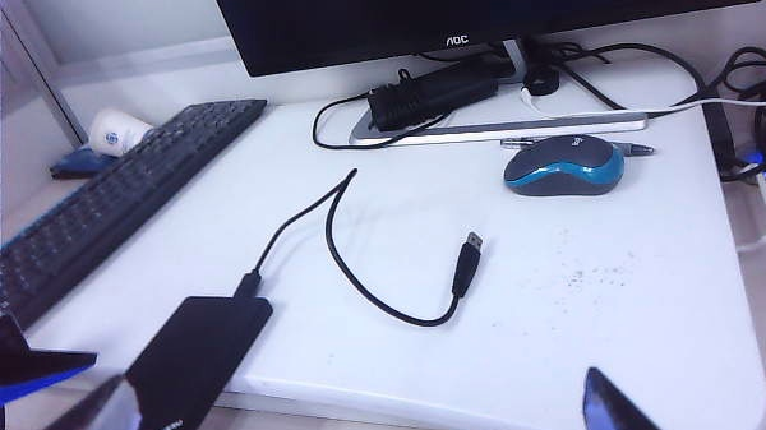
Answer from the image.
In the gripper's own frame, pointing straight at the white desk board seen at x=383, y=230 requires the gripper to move down.
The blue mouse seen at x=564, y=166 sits 38.5 centimetres from the gripper's fingertips.
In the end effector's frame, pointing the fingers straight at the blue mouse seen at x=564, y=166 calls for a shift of 12.0 centimetres right and 16.8 centimetres down.
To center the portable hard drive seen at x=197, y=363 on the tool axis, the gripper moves 14.5 centimetres left and 25.0 centimetres down.
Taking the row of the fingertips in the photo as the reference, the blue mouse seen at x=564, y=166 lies above it.
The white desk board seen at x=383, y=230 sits 40.6 centimetres from the gripper's fingertips.
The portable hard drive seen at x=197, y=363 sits 35.1 centimetres from the gripper's fingertips.
